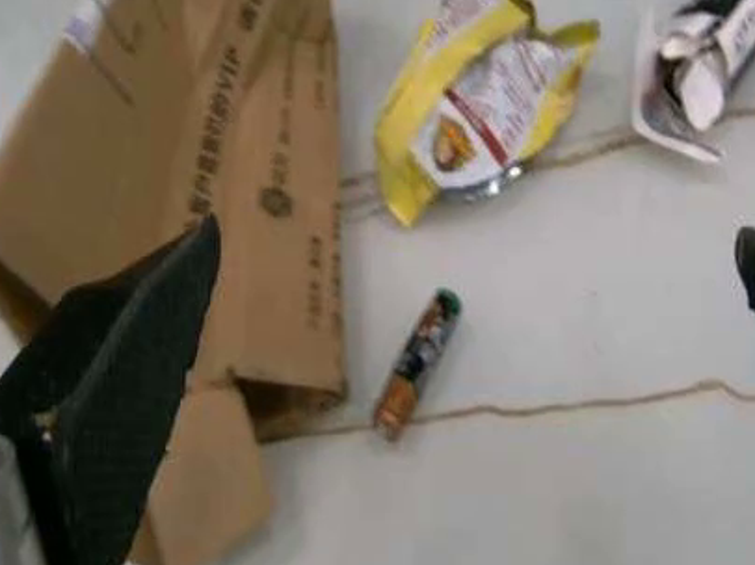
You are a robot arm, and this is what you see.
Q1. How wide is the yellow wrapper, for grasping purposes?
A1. Approx. 6.1 centimetres

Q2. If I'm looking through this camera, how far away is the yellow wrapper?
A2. Approx. 22.8 centimetres

